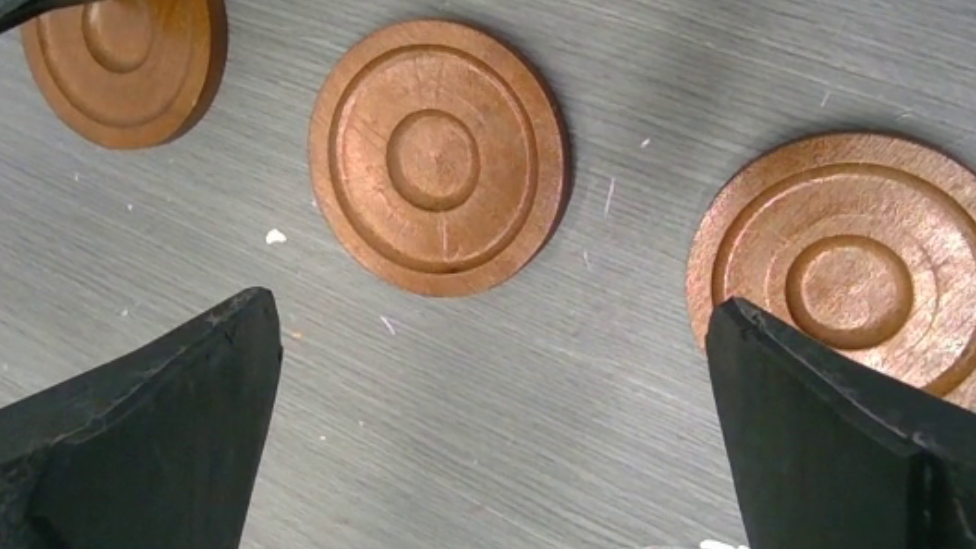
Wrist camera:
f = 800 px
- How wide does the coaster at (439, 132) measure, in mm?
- ~107 mm
